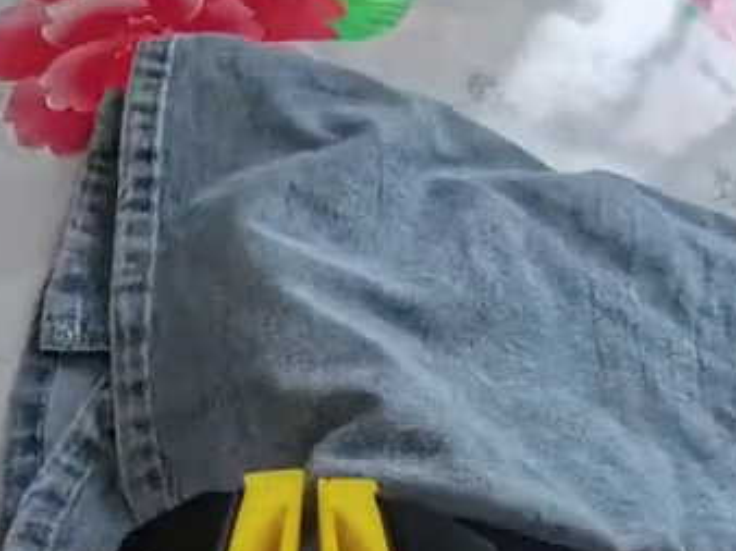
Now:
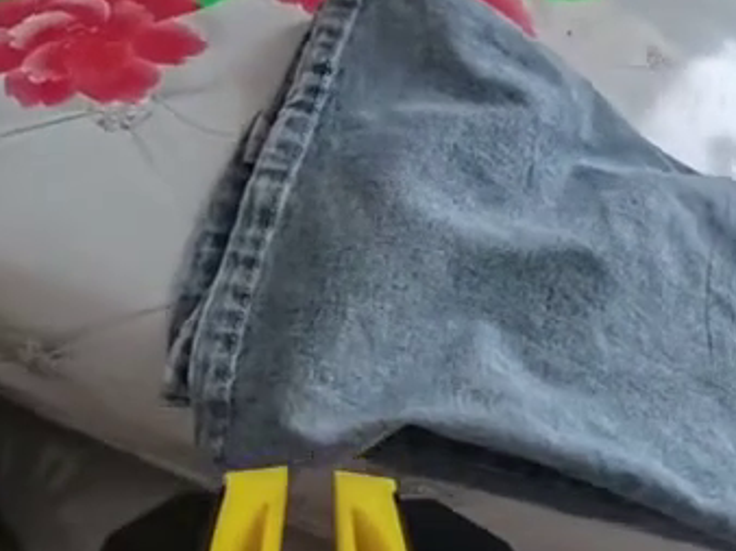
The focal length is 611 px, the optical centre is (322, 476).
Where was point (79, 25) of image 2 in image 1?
out of view
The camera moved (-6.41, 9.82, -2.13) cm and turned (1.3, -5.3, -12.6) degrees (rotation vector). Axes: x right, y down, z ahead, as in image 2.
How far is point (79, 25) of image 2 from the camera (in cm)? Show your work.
In image 1: out of view, so can't triangulate
Depth ≈ 28.7 cm
